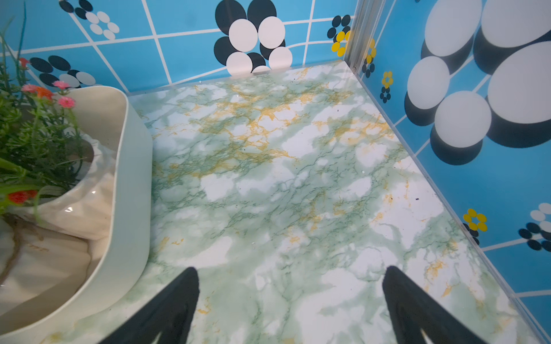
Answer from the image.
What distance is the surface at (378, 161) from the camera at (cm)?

31.5 cm

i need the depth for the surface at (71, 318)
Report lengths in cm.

16.2 cm

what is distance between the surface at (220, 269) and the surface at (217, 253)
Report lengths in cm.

1.8 cm

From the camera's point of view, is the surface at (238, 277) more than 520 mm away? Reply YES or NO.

NO

